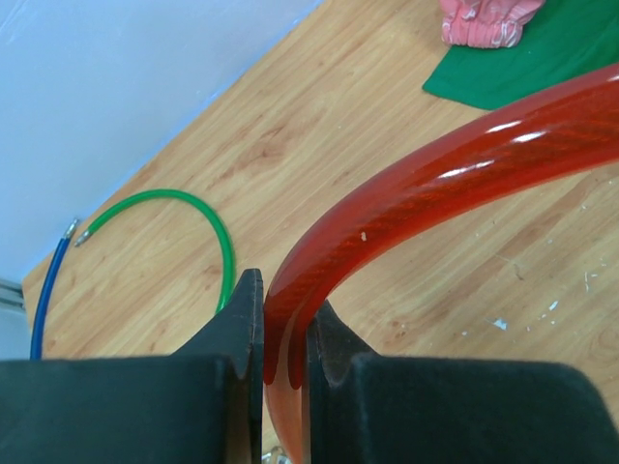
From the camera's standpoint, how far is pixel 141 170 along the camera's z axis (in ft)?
2.028

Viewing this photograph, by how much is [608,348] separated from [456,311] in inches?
4.20

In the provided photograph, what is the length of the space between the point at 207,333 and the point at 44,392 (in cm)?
6.2

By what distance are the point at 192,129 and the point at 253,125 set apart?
0.362ft

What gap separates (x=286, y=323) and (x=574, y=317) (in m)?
0.308

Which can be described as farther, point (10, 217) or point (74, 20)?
point (10, 217)

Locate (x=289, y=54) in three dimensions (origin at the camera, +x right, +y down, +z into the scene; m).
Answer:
(-0.028, -0.248, 0.584)

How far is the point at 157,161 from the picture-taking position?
612 mm

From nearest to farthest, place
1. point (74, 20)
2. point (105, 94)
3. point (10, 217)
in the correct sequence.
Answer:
point (74, 20), point (105, 94), point (10, 217)

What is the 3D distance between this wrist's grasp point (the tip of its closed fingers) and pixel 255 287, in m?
0.023

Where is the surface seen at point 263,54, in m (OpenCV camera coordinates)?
(-0.068, -0.259, 0.608)

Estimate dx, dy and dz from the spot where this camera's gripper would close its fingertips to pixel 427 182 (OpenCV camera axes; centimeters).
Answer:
(2.8, -2.9, -7.3)

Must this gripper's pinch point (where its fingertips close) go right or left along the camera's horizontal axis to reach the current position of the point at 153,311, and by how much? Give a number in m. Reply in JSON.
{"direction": "left", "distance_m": 0.183}

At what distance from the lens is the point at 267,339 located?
0.103 metres

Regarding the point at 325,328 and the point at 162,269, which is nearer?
the point at 325,328

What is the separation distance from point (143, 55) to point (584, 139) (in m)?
0.568

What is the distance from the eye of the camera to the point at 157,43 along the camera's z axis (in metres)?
0.524

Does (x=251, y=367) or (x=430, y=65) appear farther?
(x=430, y=65)

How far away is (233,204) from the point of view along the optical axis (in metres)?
0.516

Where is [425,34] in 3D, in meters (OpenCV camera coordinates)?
(0.136, -0.233, 0.497)

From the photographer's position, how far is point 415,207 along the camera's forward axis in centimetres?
7.8

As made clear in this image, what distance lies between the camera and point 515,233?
0.366 m

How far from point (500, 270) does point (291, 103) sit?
32.7 centimetres

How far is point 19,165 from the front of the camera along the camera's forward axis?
53.4 centimetres

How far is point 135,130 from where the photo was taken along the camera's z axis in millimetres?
585

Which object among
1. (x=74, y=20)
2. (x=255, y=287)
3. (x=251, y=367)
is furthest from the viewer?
(x=74, y=20)

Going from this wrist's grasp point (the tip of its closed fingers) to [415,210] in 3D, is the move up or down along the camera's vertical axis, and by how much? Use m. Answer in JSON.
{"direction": "up", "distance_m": 0.024}
